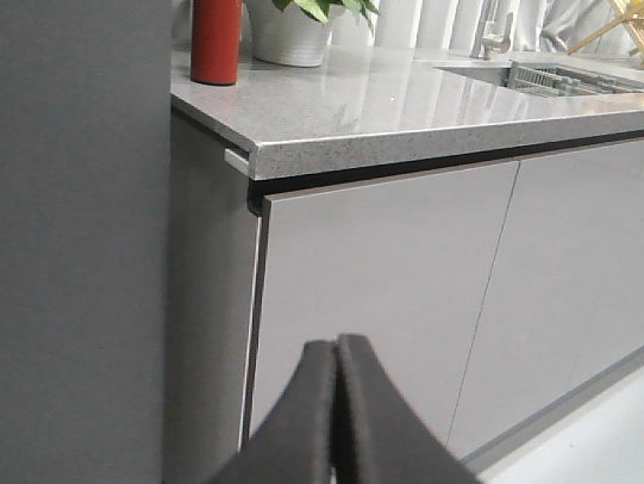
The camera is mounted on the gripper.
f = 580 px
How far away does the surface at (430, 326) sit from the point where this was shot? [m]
0.980 m
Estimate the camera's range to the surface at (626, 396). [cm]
171.0 cm
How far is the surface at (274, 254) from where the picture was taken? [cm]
70.1 cm
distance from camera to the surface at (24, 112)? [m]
0.468 m
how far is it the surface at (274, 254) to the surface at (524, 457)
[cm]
105.6 cm
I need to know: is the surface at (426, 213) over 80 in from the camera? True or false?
false
